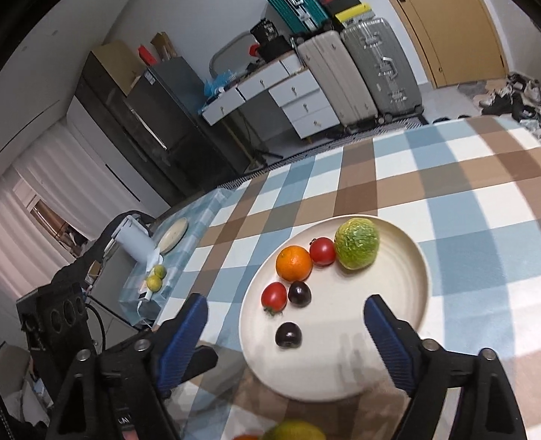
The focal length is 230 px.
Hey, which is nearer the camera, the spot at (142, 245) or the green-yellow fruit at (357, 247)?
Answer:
That would be the green-yellow fruit at (357, 247).
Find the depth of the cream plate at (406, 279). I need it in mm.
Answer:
About 176 millimetres from the camera.
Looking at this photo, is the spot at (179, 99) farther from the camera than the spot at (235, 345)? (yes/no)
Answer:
yes
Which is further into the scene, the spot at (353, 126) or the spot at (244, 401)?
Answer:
The spot at (353, 126) is farther.
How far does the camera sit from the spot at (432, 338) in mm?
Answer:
Around 129 millimetres.
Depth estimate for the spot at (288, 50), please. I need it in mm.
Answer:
Depth: 1302 millimetres.
